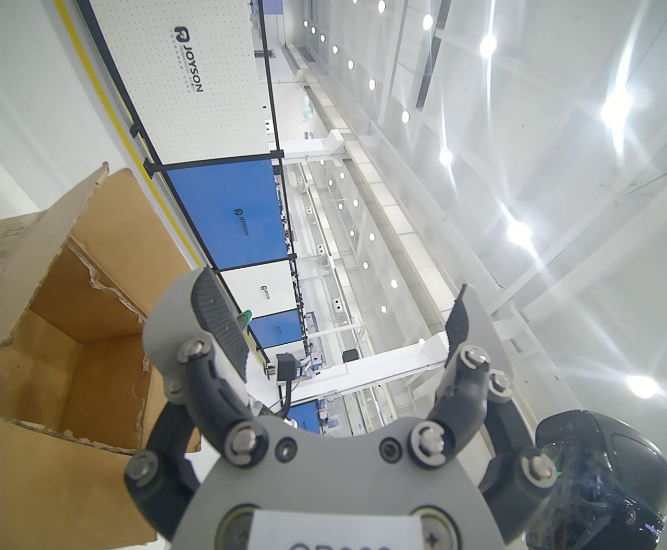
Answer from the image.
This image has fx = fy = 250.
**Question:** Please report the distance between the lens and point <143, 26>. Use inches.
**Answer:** 55.8 in.

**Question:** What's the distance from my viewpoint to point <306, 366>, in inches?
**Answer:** 254.4 in.

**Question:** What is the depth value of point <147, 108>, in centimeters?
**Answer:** 176.6 cm.

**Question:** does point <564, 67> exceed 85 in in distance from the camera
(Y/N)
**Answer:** Y.

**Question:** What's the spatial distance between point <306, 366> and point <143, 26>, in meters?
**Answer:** 6.445 m.

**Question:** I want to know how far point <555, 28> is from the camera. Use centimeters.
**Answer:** 305.6 cm.

